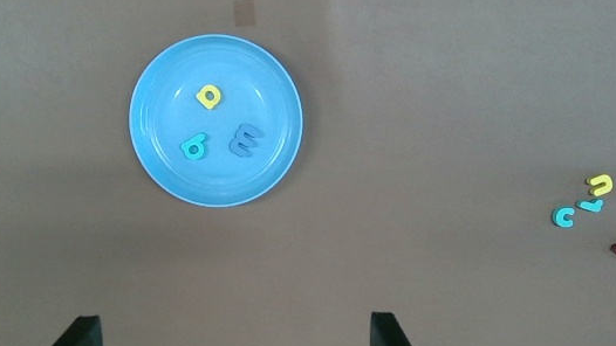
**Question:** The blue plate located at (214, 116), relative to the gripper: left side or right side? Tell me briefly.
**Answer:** The blue plate lies to the gripper's left.

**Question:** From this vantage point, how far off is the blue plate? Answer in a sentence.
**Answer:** The image puts the blue plate at a depth of 53.7 centimetres.

